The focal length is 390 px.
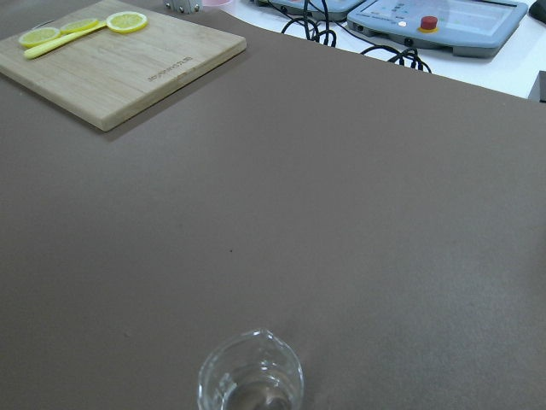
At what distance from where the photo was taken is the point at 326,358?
249 mm

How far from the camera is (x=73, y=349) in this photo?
0.865ft

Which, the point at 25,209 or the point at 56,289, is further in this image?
the point at 25,209

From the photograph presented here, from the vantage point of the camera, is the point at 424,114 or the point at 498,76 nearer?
the point at 424,114

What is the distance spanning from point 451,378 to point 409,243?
10.3 cm

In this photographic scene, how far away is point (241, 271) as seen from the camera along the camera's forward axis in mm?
299

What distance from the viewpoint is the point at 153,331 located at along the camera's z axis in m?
0.27

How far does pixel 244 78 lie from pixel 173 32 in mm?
160

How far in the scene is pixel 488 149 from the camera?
0.38m

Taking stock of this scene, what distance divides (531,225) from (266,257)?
211 millimetres

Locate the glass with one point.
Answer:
(251, 381)

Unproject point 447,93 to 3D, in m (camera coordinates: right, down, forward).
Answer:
(0.198, -0.126, 0.450)

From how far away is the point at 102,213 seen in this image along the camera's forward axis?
351 millimetres

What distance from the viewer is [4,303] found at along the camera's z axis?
0.958ft

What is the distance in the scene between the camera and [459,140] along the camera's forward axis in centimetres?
39.0

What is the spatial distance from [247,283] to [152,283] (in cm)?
7.2

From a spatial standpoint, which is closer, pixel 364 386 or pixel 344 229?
pixel 364 386

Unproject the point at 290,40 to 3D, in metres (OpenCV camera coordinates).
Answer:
(0.024, -0.236, 0.570)
